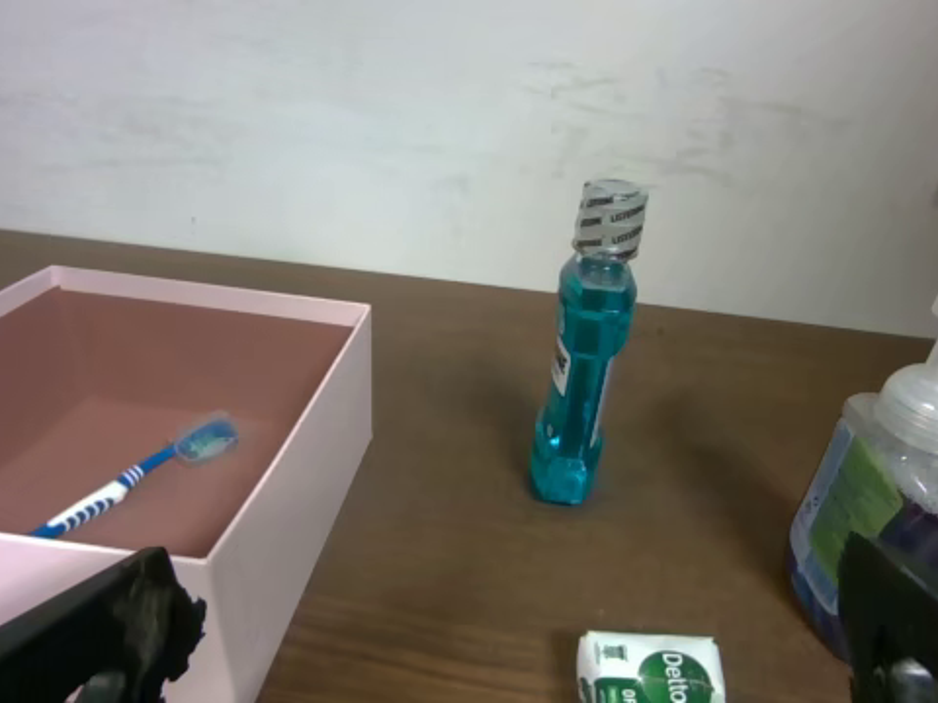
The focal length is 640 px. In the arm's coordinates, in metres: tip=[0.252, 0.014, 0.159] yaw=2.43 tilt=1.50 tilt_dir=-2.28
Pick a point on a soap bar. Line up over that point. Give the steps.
Soap bar: pixel (634, 666)
Spot straight below the gripper: below the picture
Error right in the picture ≈ 0.068 m
Error up in the picture ≈ 0.088 m
Picture right, in the arm's axes = (cos(yaw), sin(yaw)) = (cos(2.43), sin(2.43)) = (-0.757, 0.653)
Picture up, in the arm's axes = (-sin(yaw), cos(yaw)) = (-0.653, -0.757)
Move = error right × picture right + error up × picture up = 0.068 × (-0.757, 0.653) + 0.088 × (-0.653, -0.757) = (-0.109, -0.022) m
Target = tip + move = (0.252, 0.014) + (-0.109, -0.022) = (0.143, -0.008) m
Length of the move = √((-0.109)² + (-0.022)²) = 0.111 m
Lined up already (within 0.02 m)? 0.111 ≥ 0.02, so no
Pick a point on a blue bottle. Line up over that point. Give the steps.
Blue bottle: pixel (595, 282)
Spot straight below the gripper: below the picture
Error right in the picture ≈ 0.053 m
Error up in the picture ≈ 0.212 m
Picture right, in the arm's axes = (cos(yaw), sin(yaw)) = (cos(2.43), sin(2.43)) = (-0.757, 0.653)
Picture up, in the arm's axes = (-sin(yaw), cos(yaw)) = (-0.653, -0.757)
Move = error right × picture right + error up × picture up = 0.053 × (-0.757, 0.653) + 0.212 × (-0.653, -0.757) = (-0.179, -0.126) m
Target = tip + move = (0.252, 0.014) + (-0.179, -0.126) = (0.073, -0.112) m
Length of the move = √((-0.179)² + (-0.126)²) = 0.219 m
Lined up already (within 0.02 m)? 0.219 ≥ 0.02, so no
